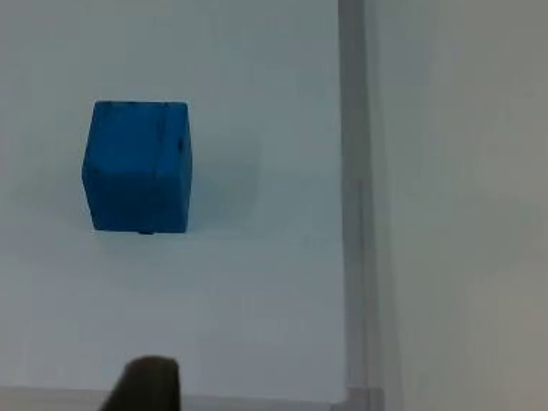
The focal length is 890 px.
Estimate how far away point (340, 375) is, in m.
0.413
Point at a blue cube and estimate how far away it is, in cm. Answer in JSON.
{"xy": [139, 166], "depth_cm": 43.1}
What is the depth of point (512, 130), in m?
0.510
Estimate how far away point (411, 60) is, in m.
0.552
